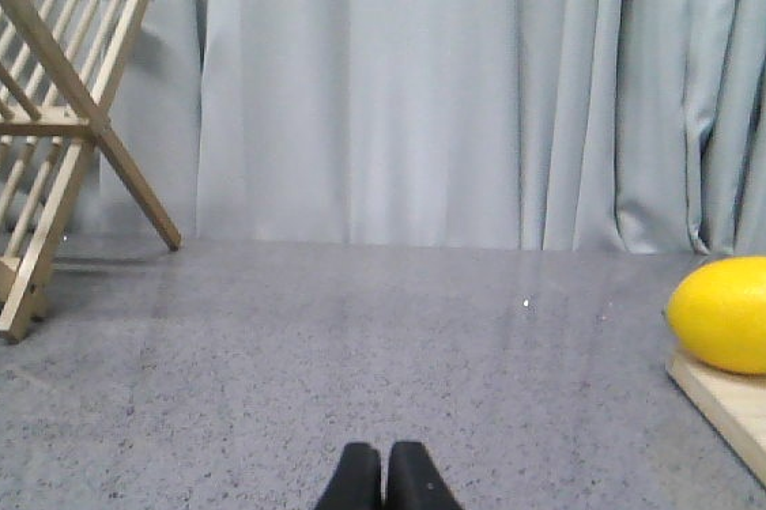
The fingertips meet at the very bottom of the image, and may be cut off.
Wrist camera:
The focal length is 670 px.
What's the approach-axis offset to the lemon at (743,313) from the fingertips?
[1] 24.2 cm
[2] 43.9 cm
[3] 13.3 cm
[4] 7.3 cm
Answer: 1
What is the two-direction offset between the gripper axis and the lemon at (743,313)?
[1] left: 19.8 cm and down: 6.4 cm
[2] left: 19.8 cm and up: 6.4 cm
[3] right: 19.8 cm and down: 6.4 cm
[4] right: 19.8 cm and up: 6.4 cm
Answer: 3
